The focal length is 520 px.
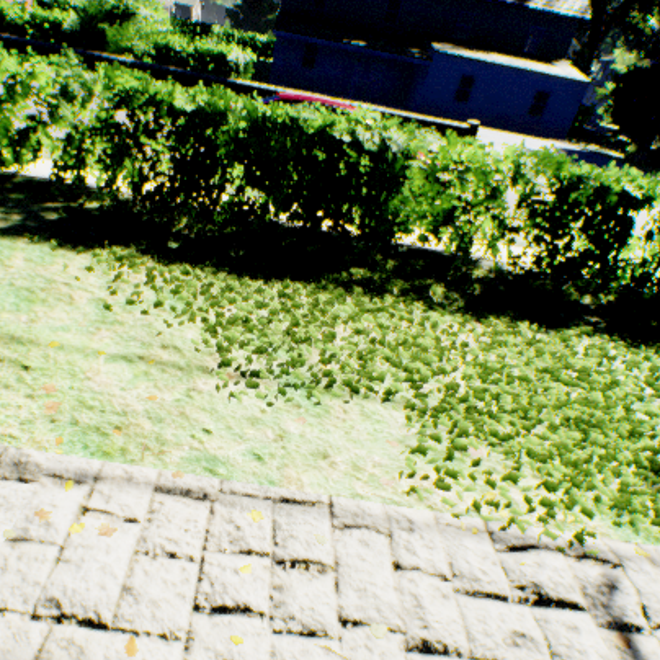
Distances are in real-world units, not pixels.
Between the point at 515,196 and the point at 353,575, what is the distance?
569 inches

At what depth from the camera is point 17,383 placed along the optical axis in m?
3.77

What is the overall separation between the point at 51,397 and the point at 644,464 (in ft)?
16.3

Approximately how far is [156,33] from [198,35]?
1412 inches

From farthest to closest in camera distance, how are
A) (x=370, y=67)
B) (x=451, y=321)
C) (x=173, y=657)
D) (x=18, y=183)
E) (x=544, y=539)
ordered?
(x=370, y=67), (x=18, y=183), (x=451, y=321), (x=544, y=539), (x=173, y=657)

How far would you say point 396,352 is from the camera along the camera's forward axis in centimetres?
559

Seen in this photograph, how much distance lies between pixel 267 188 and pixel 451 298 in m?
2.95

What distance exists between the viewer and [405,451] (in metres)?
4.20

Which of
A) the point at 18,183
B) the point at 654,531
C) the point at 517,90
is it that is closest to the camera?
the point at 654,531

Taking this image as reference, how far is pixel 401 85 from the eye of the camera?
41.0 m

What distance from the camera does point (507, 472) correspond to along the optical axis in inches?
165

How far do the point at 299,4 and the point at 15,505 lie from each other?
42162mm

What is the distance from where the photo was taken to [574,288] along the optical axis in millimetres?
8753

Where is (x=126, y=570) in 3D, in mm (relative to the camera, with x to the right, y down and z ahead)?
(-1115, 1319, 2628)

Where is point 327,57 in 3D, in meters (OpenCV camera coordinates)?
(-0.51, -19.15, 39.71)

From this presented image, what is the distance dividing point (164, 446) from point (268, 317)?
2347 millimetres

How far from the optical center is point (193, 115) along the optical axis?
7043 millimetres

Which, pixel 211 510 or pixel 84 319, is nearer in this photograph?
pixel 211 510

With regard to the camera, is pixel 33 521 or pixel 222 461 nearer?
pixel 33 521

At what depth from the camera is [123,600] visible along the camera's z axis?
2.48 metres

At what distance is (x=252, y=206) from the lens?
7510 mm

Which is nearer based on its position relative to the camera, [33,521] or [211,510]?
[33,521]

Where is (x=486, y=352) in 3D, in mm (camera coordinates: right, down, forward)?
(1685, 277, 6061)
